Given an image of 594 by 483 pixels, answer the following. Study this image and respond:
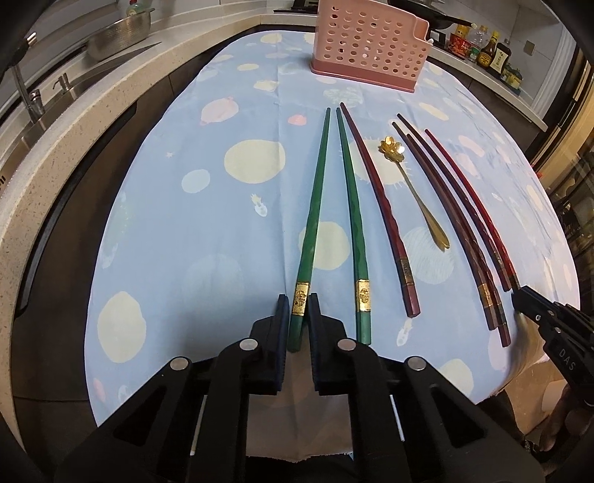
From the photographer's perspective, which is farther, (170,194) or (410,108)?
(410,108)

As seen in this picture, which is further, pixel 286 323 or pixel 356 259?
pixel 356 259

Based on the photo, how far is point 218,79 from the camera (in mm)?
254

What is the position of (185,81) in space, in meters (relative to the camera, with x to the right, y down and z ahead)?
(-0.208, -0.294, 0.309)

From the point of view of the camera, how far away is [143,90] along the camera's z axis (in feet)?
0.688

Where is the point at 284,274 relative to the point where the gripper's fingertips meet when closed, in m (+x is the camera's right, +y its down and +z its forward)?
(-0.007, -0.015, 0.005)

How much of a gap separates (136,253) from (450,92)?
625 millimetres

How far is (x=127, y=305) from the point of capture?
116 millimetres

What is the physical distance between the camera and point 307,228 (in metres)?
0.152

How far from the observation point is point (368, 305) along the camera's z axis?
0.128m

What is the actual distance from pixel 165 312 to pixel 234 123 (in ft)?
0.600

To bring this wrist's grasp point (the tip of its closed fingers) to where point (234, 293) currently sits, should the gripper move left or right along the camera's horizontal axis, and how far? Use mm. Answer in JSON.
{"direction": "left", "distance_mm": 37}

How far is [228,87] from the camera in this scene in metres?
0.241

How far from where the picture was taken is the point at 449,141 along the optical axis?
23.2 centimetres

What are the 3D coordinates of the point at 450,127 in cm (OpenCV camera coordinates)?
(22.9, -16.9, 25.4)

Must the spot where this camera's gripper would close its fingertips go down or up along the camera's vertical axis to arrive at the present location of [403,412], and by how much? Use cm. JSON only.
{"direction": "down", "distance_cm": 2.2}

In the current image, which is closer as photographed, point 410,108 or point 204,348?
point 204,348

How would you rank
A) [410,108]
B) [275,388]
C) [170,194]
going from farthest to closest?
[410,108] > [170,194] > [275,388]

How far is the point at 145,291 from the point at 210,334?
0.177 ft

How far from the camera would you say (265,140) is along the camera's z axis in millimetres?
191

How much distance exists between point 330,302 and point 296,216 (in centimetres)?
6.2

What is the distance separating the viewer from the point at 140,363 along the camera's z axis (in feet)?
0.329

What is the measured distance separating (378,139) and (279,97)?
125 millimetres

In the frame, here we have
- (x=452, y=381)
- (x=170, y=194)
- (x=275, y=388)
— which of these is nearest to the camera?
(x=275, y=388)

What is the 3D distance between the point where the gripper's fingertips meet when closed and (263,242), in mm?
42

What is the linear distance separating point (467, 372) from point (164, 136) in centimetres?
34.3

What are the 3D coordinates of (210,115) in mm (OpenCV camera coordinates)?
(-95, -136, 208)
